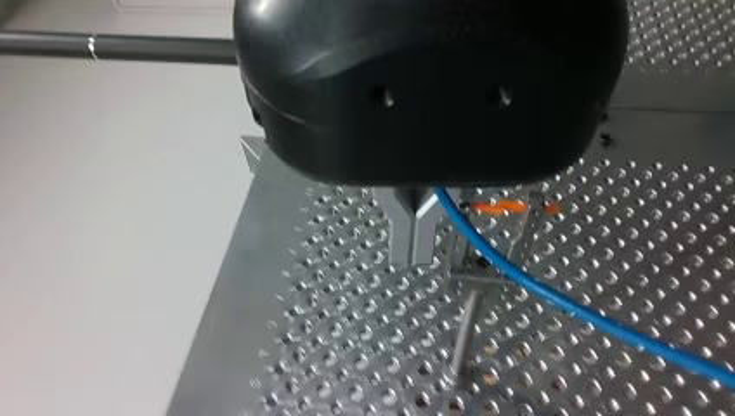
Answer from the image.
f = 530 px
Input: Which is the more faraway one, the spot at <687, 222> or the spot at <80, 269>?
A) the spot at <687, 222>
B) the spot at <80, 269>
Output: B
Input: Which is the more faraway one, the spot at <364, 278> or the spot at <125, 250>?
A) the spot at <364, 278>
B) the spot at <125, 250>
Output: B
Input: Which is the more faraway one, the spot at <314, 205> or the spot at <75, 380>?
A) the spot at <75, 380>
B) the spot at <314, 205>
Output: A
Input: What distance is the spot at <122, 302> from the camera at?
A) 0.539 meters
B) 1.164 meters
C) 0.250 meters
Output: B
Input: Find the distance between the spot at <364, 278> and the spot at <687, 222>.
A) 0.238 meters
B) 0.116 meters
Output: A
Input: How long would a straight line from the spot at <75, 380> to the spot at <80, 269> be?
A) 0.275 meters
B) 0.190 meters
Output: A
